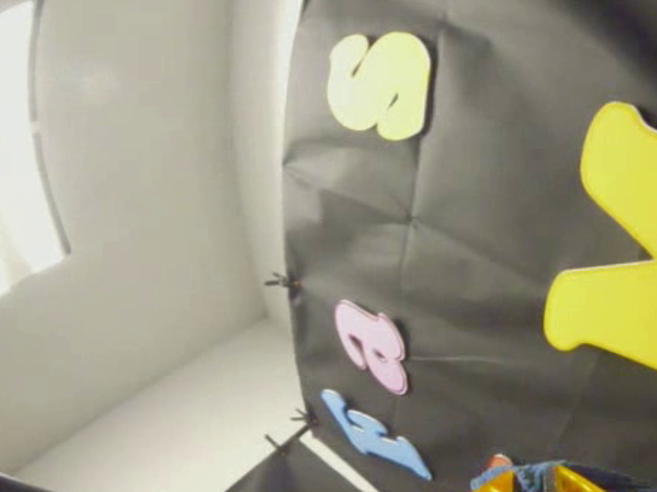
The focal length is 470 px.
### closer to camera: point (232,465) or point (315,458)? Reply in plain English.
Point (315,458) is closer.

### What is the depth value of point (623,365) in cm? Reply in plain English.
It's 45.3 cm away.

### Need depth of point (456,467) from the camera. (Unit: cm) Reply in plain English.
The depth is 75.3 cm.

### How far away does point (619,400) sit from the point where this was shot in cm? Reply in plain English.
It's about 46.6 cm away.

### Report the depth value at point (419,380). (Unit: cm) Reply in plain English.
Somewhere near 79.8 cm.

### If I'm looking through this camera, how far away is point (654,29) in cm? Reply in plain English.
The camera is 34.2 cm from point (654,29).

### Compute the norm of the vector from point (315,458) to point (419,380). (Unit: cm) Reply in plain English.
It comes to 61.9 cm.

